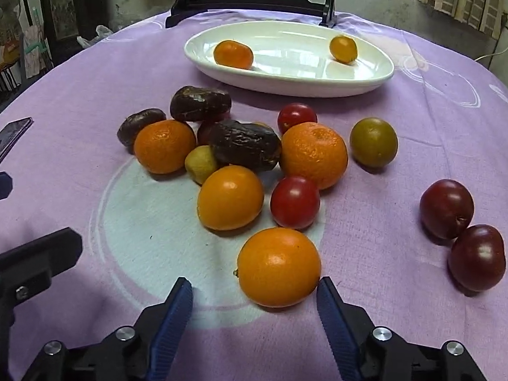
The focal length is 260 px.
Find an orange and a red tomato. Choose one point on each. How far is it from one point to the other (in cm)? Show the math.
Orange: at (278, 263), depth ≈ 11.0 cm
Red tomato: at (295, 199), depth ≈ 14.1 cm
Gap across the image ≈ 3.1 cm
Depth gap = 14.1 - 11.0 = 3.1 cm
Straight-line distance = sqrt(gap across the image^2 + depth gap^2) = sqrt(3.1^2 + 3.1^2) = 4.4 cm
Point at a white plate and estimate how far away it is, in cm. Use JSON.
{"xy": [295, 62], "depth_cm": 29.2}
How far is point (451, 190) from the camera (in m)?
0.131
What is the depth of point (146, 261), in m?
0.142
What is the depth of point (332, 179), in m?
0.158
